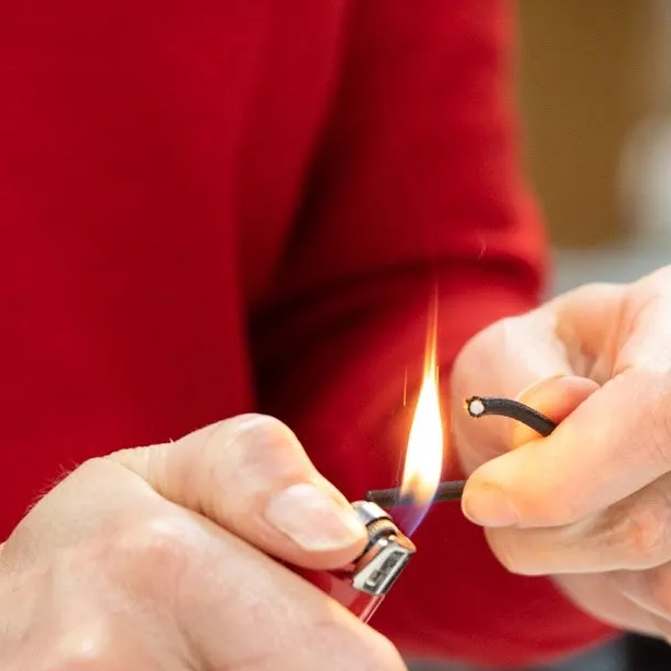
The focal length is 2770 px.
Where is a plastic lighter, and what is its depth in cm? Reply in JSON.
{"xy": [371, 564], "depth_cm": 53.6}
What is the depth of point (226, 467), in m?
0.54
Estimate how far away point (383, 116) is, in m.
0.89
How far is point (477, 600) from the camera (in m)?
0.81
